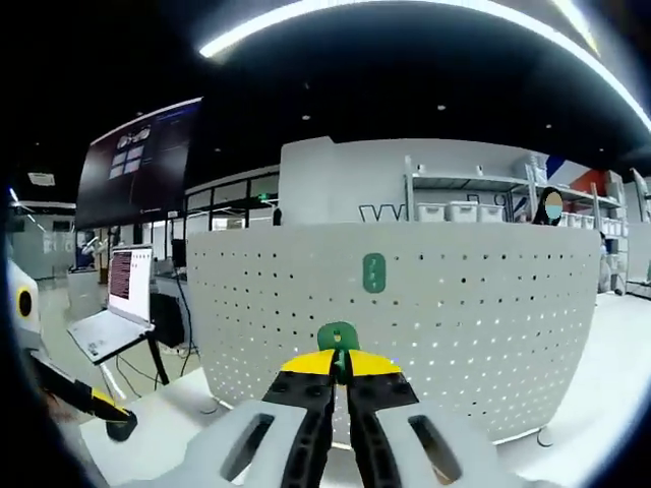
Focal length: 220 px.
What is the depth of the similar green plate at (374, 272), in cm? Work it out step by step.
Actual size ≈ 4.5 cm
Edges: (374, 253), (374, 293)
Apparent size = 293 - 253 = 40 px
Depth = focal length · actual size / apparent size = 220 · 4.5 / 40 = 24.8 cm
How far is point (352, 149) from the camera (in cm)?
270.2
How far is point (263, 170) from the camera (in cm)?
363.7
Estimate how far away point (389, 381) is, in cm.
7.1
